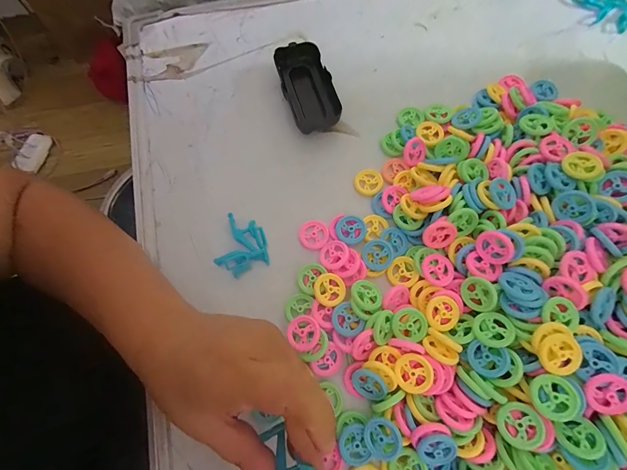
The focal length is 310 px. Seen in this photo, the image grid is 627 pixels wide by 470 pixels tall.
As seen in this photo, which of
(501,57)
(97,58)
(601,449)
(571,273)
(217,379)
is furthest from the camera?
(97,58)

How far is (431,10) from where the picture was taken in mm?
410

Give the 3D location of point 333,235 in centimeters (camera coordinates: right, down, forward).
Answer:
(2.0, 0.1, 31.2)

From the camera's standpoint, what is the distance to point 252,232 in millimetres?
313

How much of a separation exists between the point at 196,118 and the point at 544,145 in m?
0.366

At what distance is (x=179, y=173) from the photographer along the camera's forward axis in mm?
343

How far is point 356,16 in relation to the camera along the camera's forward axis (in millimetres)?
403

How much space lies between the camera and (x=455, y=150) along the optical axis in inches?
12.88

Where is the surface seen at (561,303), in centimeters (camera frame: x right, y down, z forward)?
(19.4, 5.4, 24.5)

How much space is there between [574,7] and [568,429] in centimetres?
50.1

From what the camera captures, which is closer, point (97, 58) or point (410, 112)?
point (410, 112)

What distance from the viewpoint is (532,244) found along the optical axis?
0.857 ft

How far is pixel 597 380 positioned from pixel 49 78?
1584 millimetres

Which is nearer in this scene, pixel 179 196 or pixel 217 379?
pixel 217 379

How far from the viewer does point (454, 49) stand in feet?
1.303

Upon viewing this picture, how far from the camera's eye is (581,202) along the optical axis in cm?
27.0

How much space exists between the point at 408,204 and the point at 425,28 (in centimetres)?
26.0

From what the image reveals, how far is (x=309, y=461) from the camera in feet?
0.645

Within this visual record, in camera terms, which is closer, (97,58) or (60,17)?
(60,17)

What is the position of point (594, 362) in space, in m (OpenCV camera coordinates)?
(0.208, 0.094, 0.232)

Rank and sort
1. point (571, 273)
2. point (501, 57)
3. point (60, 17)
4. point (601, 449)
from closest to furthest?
point (601, 449) → point (571, 273) → point (501, 57) → point (60, 17)

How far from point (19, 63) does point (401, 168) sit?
1.372m

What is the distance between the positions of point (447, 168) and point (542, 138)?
9.9 centimetres
